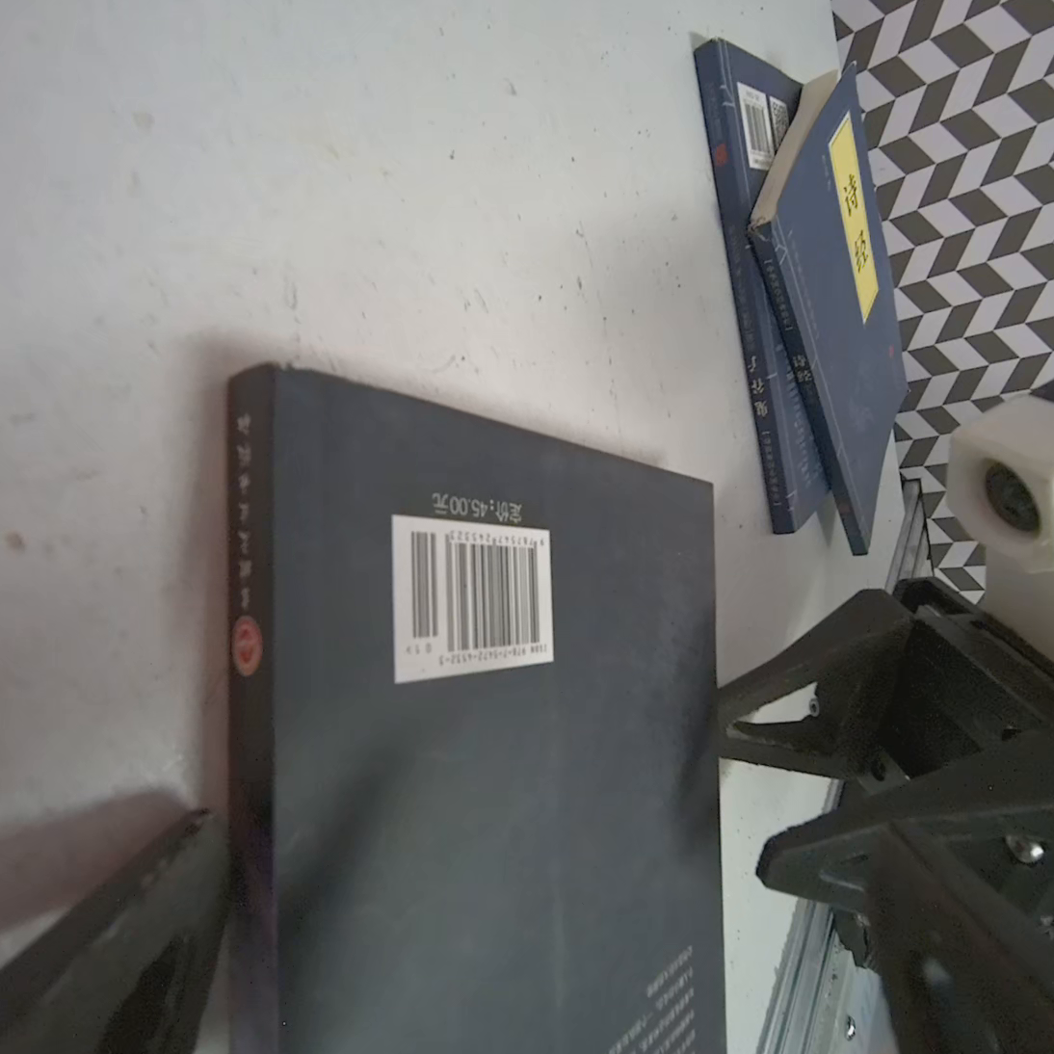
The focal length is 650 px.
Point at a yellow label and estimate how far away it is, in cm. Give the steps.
Pixel: (855, 217)
Edges: (839, 127), (870, 314)
Size in pixels = √((870 − 839)² + (314 − 127)²) = 190 px
Actual size ≈ 9.8 cm
Depth = focal length × actual size / size in pixels = 650 × 9.8 / 190 = 33.5 cm
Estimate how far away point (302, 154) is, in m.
0.125
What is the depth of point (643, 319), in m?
0.235
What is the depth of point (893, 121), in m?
0.517
